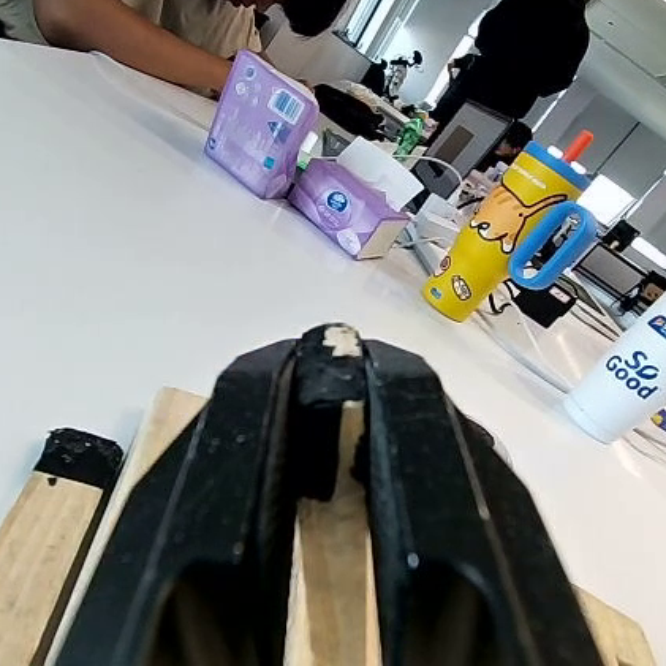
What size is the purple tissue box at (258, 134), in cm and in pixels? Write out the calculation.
Real span: about 11.9 cm
Opposite edges: (240, 180), (282, 74)
Apparent span = sqrt((282 - 240)^2 + (180 - 74)^2) = 114 px
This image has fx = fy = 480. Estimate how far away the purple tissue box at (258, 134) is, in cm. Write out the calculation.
Distance from the camera = focal length * real span / apparent span = 480 * 11.9 / 114 = 50.1 cm
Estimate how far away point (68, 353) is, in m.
0.223
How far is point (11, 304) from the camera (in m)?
0.227
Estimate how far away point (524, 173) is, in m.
0.512
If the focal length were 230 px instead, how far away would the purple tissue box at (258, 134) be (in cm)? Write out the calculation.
Distance from the camera = focal length * real span / apparent span = 230 * 11.9 / 114 = 24.0 cm
